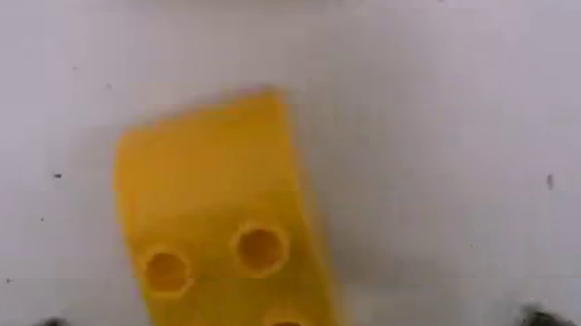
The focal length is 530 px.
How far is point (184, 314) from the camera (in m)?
0.09
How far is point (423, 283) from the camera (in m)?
0.11
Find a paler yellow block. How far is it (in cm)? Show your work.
Pixel: (225, 246)
Edge pixels: (142, 289), (319, 239)
Apparent size = √((319 − 142)² + (289 − 239)²) = 184 px
Actual size ≈ 3.1 cm
Distance from the camera = focal length × actual size ÷ apparent size = 530 × 3.1 ÷ 184 = 8.9 cm
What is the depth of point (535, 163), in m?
0.10
